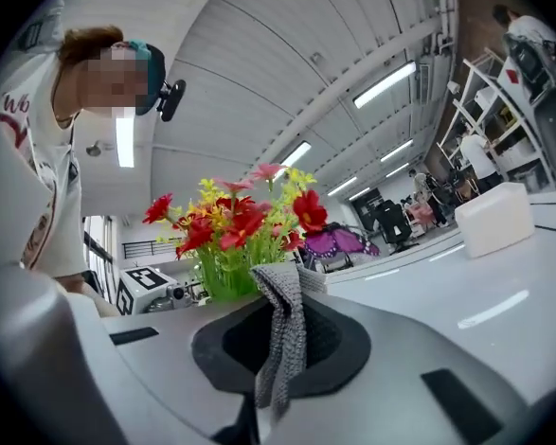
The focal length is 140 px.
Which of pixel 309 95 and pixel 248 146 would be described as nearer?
pixel 309 95

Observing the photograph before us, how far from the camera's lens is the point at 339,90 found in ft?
5.17

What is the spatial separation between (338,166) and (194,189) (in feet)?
13.84

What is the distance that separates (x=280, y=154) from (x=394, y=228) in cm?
279.5

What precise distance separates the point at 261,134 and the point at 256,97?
0.74 metres

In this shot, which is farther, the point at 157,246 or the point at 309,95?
the point at 157,246

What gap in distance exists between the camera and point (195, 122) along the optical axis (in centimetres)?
163.4

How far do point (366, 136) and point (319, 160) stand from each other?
1.42 meters

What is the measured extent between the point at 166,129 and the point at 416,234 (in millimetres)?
5407

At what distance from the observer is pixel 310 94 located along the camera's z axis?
5.667 feet

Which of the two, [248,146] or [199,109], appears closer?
[199,109]

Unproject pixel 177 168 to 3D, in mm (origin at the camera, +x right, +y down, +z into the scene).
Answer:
(-1863, -992, 2264)

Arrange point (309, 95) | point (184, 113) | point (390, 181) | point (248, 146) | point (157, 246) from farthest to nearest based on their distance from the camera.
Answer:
point (157, 246) > point (390, 181) > point (248, 146) > point (309, 95) > point (184, 113)

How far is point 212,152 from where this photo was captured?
229.6 cm

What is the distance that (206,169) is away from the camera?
2.62m

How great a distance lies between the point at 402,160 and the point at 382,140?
178.3cm

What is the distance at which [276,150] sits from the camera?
2.57 m

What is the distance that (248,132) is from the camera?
214.8 centimetres

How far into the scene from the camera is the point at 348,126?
2634 millimetres

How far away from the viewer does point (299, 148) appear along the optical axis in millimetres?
2368

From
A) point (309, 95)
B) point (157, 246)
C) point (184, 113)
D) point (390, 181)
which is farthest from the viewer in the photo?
point (157, 246)

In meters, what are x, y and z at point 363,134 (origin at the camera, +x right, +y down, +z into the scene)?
(2.210, -2.302, 3.024)

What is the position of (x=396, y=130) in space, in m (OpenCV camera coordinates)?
(3.469, -2.740, 2.983)
